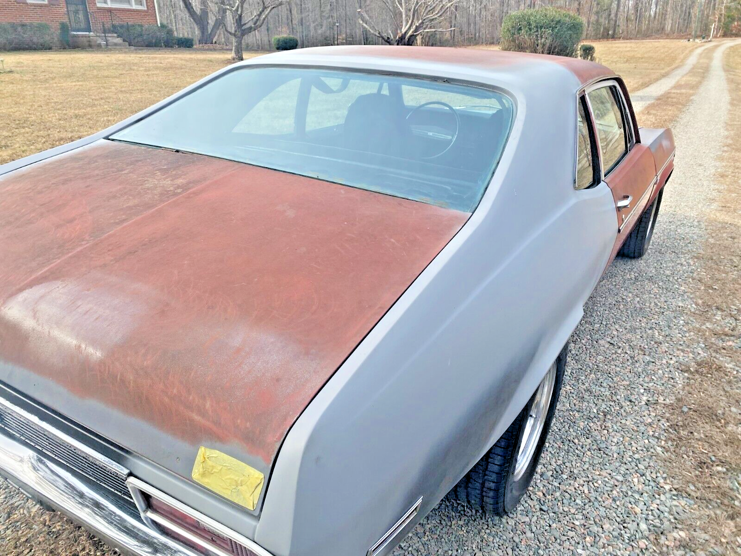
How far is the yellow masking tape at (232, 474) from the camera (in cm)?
108.2
